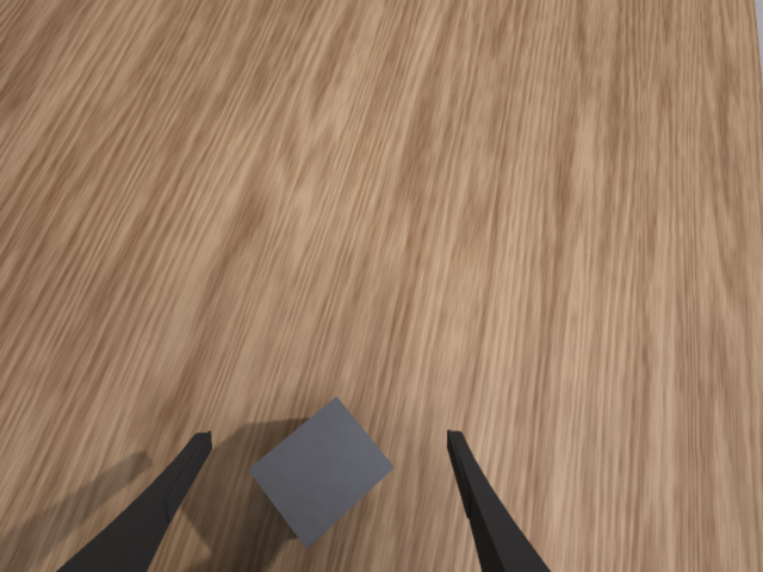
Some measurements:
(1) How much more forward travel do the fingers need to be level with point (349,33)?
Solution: 12.6 centimetres
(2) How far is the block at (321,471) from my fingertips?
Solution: 0.9 centimetres
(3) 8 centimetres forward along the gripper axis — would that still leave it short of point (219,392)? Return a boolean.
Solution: False
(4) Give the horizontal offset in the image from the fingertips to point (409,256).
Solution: 2.5 centimetres right
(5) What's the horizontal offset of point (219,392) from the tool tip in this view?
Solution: 3.8 centimetres left
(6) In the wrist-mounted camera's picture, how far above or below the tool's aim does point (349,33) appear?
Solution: 12.8 centimetres up
